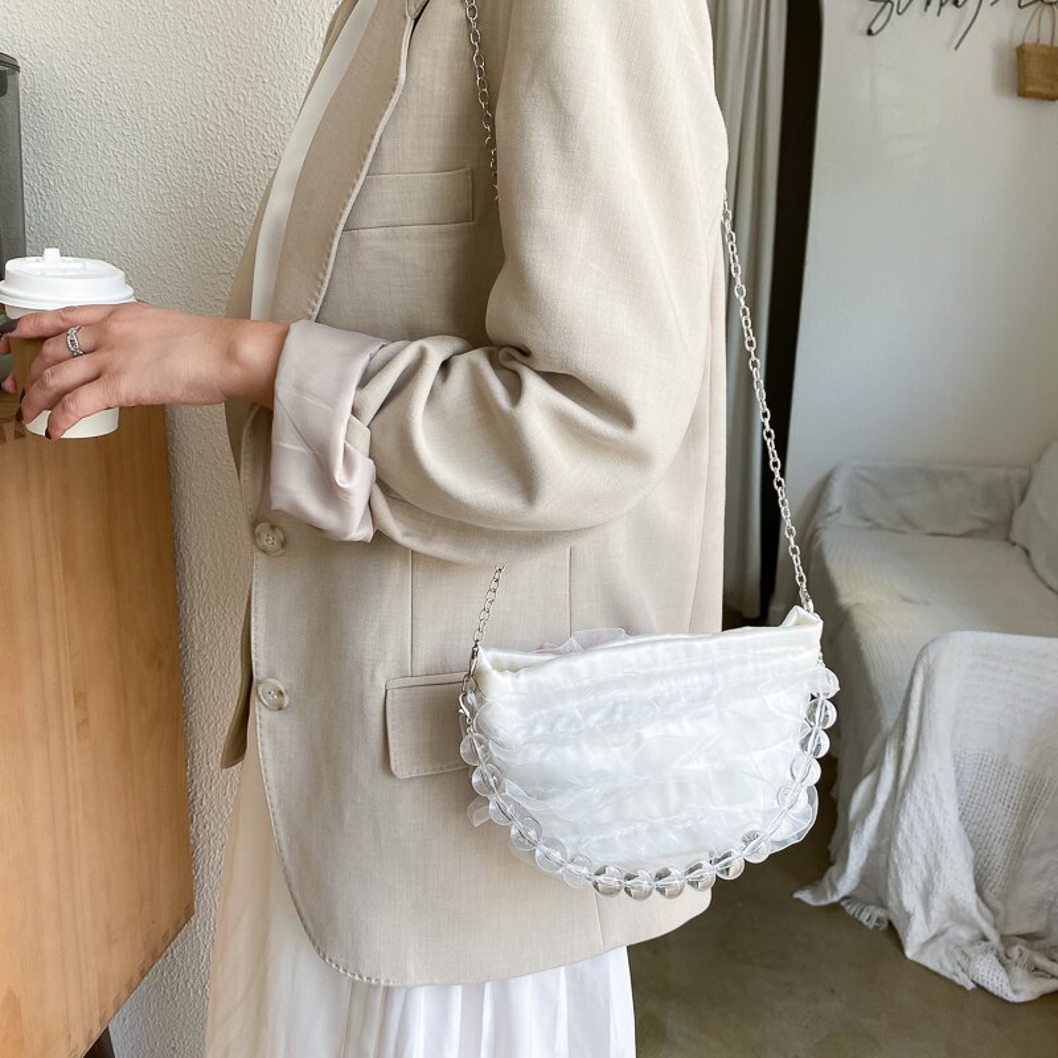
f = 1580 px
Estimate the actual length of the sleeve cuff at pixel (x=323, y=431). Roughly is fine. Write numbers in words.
thirteen centimetres
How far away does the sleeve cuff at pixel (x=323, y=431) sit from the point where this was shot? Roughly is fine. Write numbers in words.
one hundred centimetres
